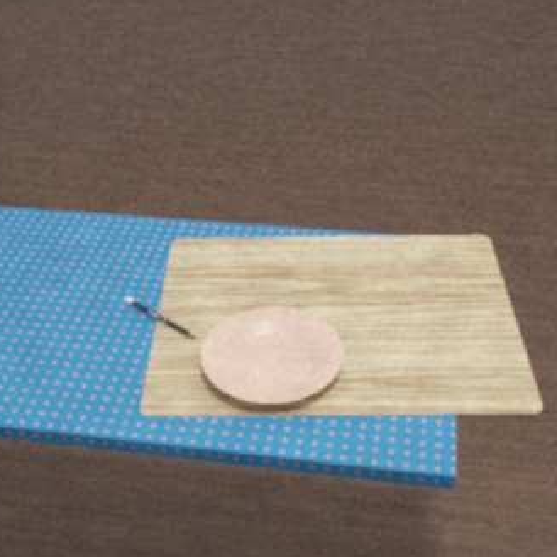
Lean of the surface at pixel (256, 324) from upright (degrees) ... 67 degrees
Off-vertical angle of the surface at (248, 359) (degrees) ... 90 degrees
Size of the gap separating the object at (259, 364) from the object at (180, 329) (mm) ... 27 mm
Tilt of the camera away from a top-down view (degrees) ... 53 degrees
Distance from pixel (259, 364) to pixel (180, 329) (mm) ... 140 mm
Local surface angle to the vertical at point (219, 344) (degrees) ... 67 degrees
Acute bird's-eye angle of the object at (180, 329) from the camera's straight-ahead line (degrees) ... 50 degrees
